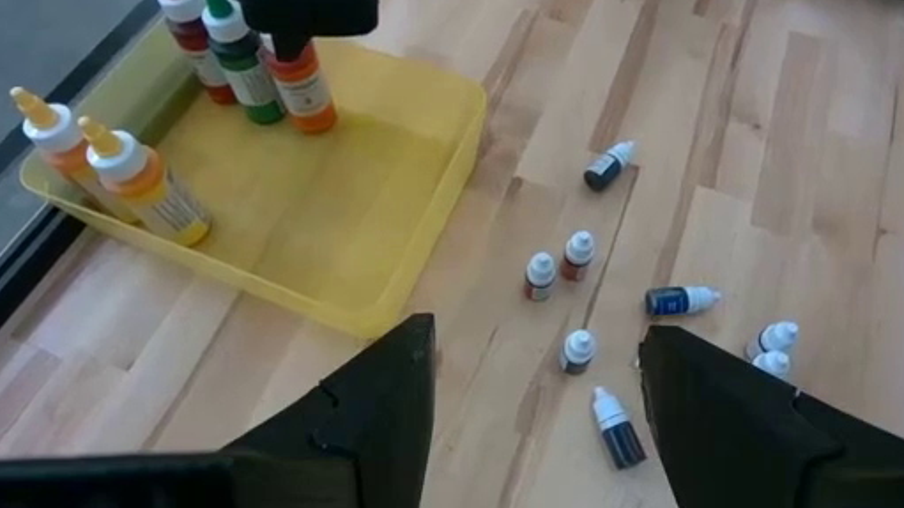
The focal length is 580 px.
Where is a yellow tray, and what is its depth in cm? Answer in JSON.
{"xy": [329, 204], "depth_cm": 42.3}
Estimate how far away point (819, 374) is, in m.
0.366
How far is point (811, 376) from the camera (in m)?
0.365
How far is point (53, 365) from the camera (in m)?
0.364
